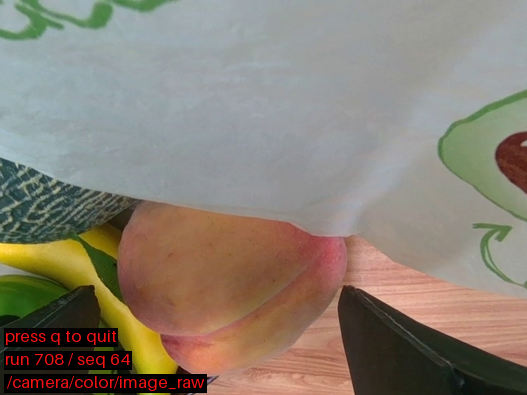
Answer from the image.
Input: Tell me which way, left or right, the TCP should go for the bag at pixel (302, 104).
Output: Right
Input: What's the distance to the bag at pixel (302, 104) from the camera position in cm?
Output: 7.5 cm
